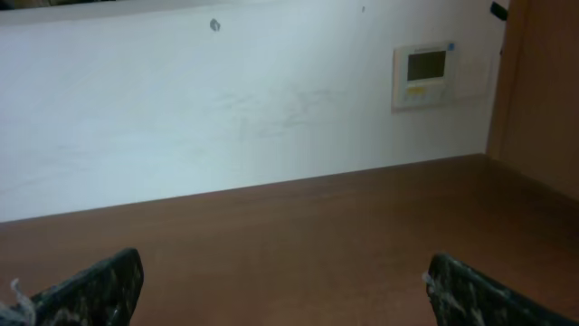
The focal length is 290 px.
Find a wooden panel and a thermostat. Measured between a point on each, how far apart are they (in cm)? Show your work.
Wooden panel: at (544, 91), depth: about 56.2 cm
Thermostat: at (426, 74), depth: about 61.9 cm
Gap in the image plane: about 20.7 cm
Depth gap = 61.9 - 56.2 = 5.7 cm
Straight-line distance = sqrt(gap in the image plane^2 + depth gap^2) = sqrt(20.7^2 + 5.7^2) = 21.5 cm
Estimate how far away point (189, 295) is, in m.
0.393
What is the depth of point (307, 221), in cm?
52.4
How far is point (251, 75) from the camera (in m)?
0.572
